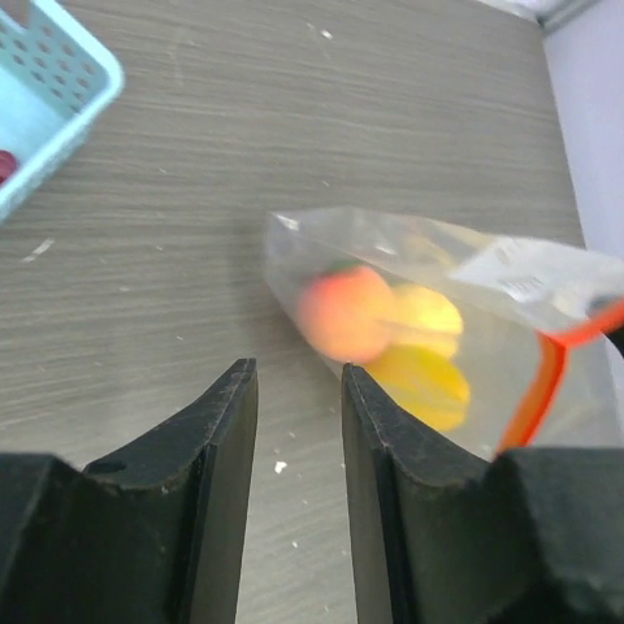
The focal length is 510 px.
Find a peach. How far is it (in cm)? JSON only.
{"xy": [349, 306], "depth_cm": 35.9}
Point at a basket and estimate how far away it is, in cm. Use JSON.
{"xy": [39, 78], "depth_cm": 34.2}
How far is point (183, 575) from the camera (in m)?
0.067
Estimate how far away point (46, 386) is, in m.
0.336
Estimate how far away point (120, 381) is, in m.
0.360
